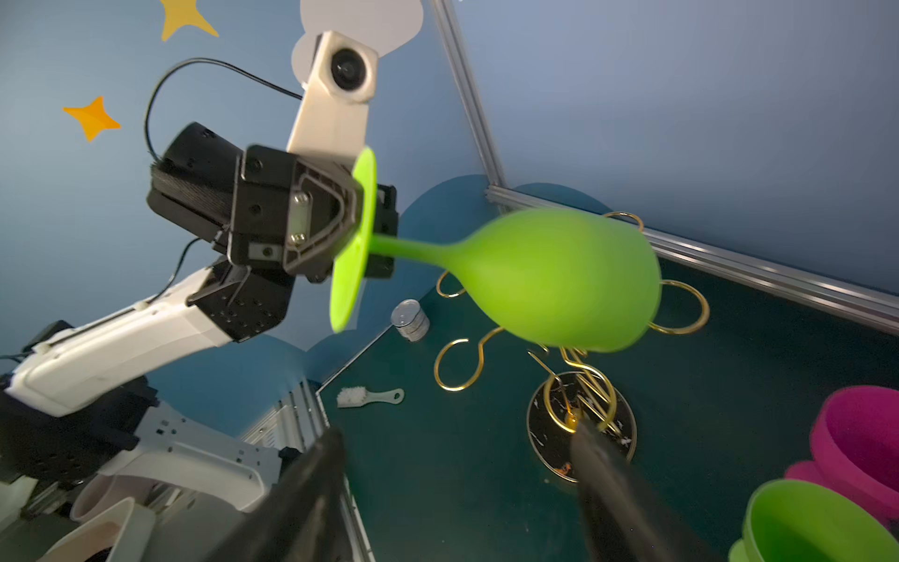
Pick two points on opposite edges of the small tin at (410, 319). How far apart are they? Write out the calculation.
Real size ≈ 9.7 cm
Opposite edges: (398, 304), (424, 337)
Apparent size = sqrt((424 - 398)^2 + (337 - 304)^2) = 42 px
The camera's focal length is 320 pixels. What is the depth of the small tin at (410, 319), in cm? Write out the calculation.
Depth = focal length * real size / apparent size = 320 * 9.7 / 42 = 73.9 cm
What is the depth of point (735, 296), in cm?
53.6
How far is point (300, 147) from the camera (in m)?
0.19
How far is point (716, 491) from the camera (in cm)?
38.8
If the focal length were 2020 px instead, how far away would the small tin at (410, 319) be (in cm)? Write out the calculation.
Depth = focal length * real size / apparent size = 2020 * 9.7 / 42 = 466.5 cm
